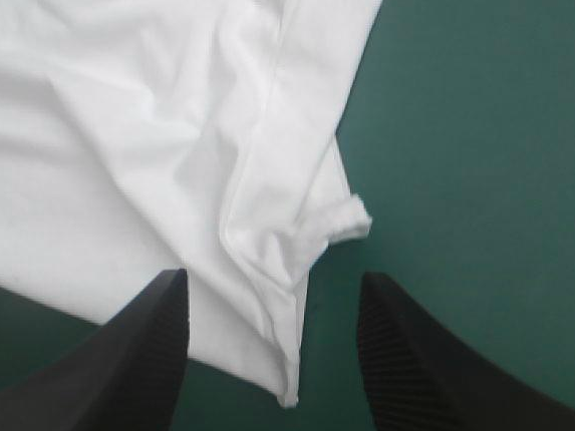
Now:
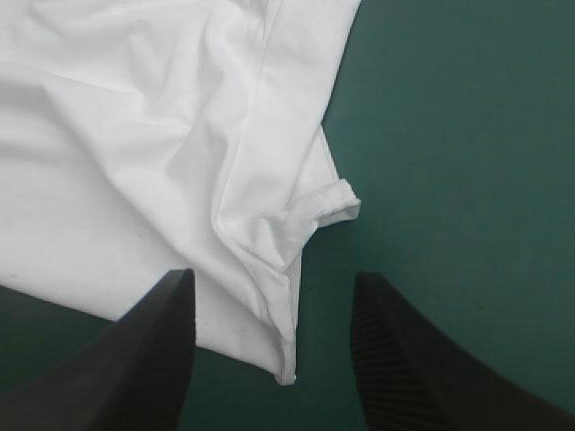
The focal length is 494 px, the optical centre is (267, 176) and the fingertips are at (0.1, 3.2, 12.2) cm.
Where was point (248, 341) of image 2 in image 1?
[251, 360]
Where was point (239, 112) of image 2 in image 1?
[251, 118]
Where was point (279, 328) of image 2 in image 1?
[283, 348]
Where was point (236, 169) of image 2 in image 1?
[246, 179]
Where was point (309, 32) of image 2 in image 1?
[327, 33]
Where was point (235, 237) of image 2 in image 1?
[243, 251]
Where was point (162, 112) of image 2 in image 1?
[171, 114]
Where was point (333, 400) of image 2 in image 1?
[335, 425]
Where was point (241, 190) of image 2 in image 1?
[250, 202]
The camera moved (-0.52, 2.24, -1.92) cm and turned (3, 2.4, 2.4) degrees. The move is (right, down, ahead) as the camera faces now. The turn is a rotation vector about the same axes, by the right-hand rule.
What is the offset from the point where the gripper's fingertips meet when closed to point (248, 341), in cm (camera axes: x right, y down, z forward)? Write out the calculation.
Same point in image 1: (251, 360)
Lens distortion: small
Corrected for the turn = (251, 360) rotated by (-3, -2.4, -2.4) degrees = (238, 391)
Disparity in y = 391 - 341 = 50 px
Pixels from centre = 391 - 176 = 215 px
Depth = (focal length * move down - pixels from centre * move ahead) / disparity = (494 * 2.24 - 215 * (-1.92)) / 50 = (1106.56 - (-412.8)) / 50 = 1519.36 / 50 = 30.4 cm
Right of the camera = (x - centre x) * depth / focal length = (248 - 267) * 30.4 / 494 = -1.2 cm
Down from the camera = (y - centre y) * depth / focal length = (341 - 176) * 30.4 / 494 = 10.2 cm
From the fingertips = (right, down, depth) - fingertips = (-1.2, 10.2, 30.4) - (0.1, 3.2, 12.2) = (-1.3, 7.0, 18.2) cm
Is that point where the fingertips would close? no
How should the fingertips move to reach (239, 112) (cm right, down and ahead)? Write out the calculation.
Same point in image 1: (251, 118)
Lens distortion: small
Corrected for the turn = (251, 118) rotated by (-3, -2.4, -2.4) degrees = (229, 145)
Disparity in y = 145 - 112 = 33 px
Pixels from centre = 145 - 176 = -31 px
Depth = (focal length * move down - pixels from centre * move ahead) / disparity = (494 * 2.24 - (-31) * (-1.92)) / 33 = (1106.56 - 59.52) / 33 = 1047.04 / 33 = 31.7 cm
Right of the camera = (x - centre x) * depth / focal length = (239 - 267) * 31.7 / 494 = -1.8 cm
Down from the camera = (y - centre y) * depth / focal length = (112 - 176) * 31.7 / 494 = -4.1 cm
From the fingertips = (right, down, depth) - fingertips = (-1.8, -4.1, 31.7) - (0.1, 3.2, 12.2) = (-1.9, -7.3, 19.5) cm
Is that point where the fingertips would close? no
